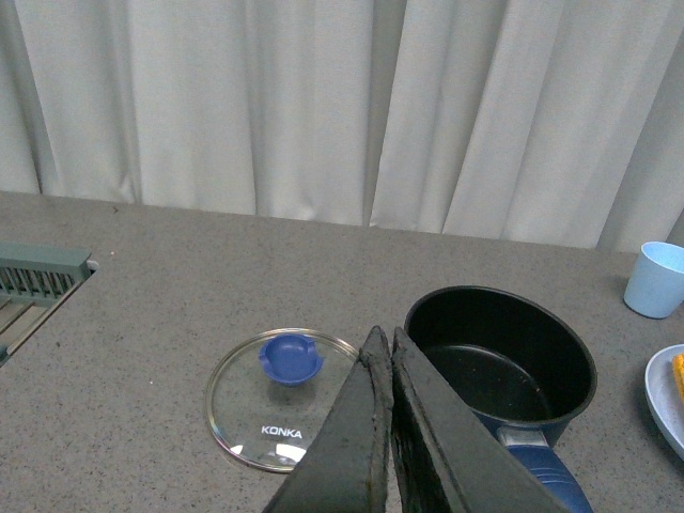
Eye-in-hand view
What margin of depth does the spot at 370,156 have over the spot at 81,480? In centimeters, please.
33.5 centimeters
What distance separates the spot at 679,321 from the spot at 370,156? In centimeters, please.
49.4 centimeters
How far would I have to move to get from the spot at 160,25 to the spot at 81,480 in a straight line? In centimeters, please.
56.3 centimeters
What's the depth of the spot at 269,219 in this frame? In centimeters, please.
73.3 centimeters
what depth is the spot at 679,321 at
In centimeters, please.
57.6 centimeters
